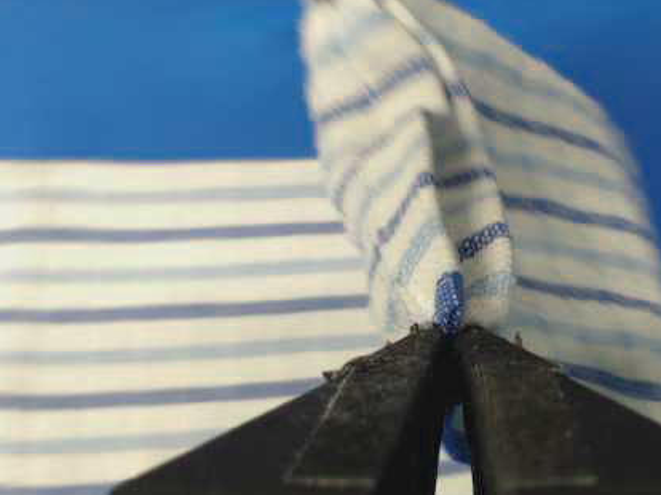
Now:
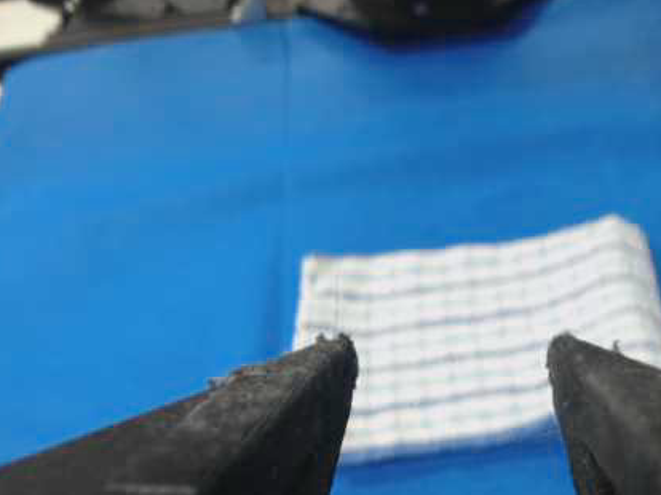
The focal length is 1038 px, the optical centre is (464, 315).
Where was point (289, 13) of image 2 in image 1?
out of view
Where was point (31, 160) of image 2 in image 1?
out of view
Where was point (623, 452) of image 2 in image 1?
on the gripper
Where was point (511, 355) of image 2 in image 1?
hidden
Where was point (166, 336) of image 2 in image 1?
out of view
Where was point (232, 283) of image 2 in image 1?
out of view
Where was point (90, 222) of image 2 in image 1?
out of view
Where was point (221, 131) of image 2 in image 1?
out of view
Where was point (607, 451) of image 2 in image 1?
on the gripper
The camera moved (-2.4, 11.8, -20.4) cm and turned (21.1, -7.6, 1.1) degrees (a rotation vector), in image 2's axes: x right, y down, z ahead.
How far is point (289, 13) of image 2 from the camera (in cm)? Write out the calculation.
Match in image 1: out of view, so can't triangulate
Depth ≈ 83.4 cm
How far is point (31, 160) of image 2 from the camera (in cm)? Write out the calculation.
Match in image 1: out of view, so can't triangulate
Depth ≈ 69.9 cm
